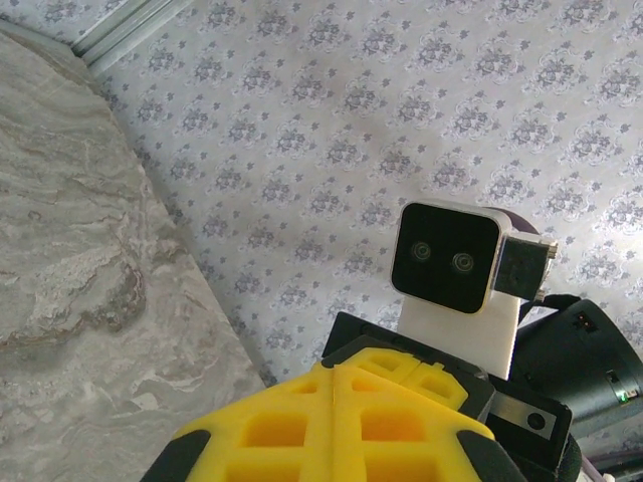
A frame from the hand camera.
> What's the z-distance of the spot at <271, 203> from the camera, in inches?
26.6 in.
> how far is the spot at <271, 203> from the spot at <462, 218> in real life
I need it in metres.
0.546 m.
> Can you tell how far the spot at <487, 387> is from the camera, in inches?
5.3 in.
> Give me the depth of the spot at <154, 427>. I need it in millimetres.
426 mm.
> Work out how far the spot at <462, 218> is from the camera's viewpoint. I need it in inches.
6.0 in.
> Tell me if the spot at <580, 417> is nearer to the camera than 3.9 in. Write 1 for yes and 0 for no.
0
